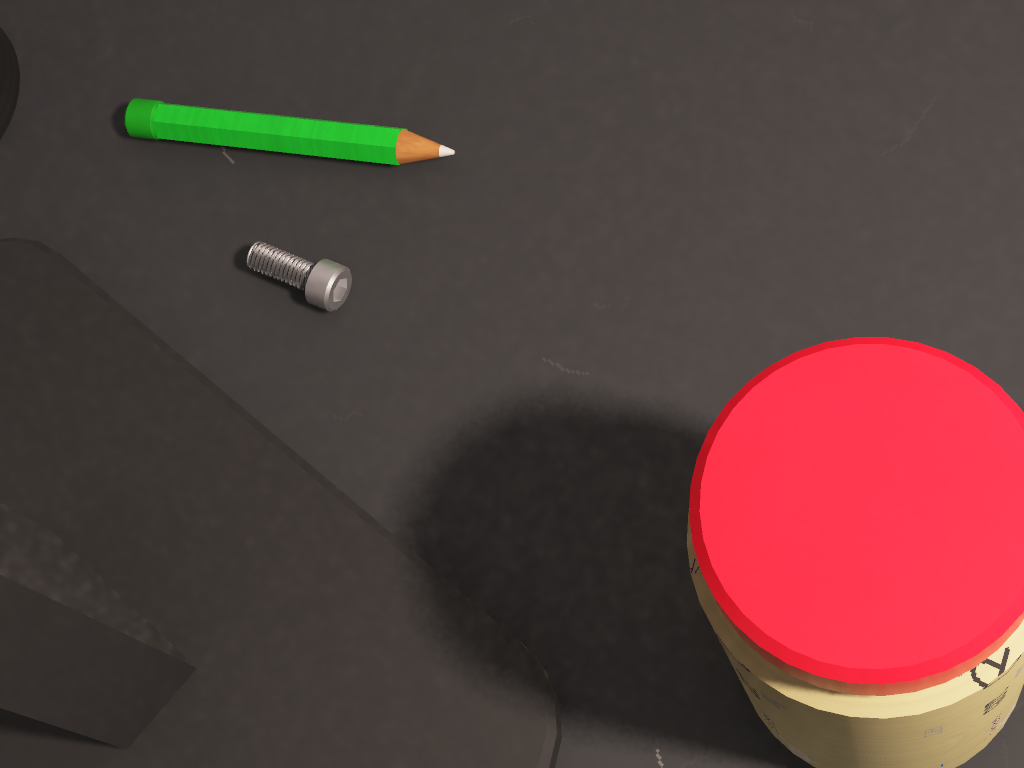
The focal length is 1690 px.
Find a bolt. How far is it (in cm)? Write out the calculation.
Location: (303, 274)
Edge pixels: (248, 252), (348, 293)
Apparent size = √((348 - 248)² + (293 - 252)²) = 108 px
Actual size ≈ 2.9 cm
Depth = focal length · actual size / apparent size = 1690 · 2.9 / 108 = 45.4 cm
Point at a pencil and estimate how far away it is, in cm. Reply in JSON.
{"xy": [278, 133], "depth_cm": 45.2}
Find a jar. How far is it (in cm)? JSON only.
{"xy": [867, 552], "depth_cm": 27.1}
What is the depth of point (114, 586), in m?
0.42
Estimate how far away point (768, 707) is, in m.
0.32
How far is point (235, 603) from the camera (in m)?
0.41
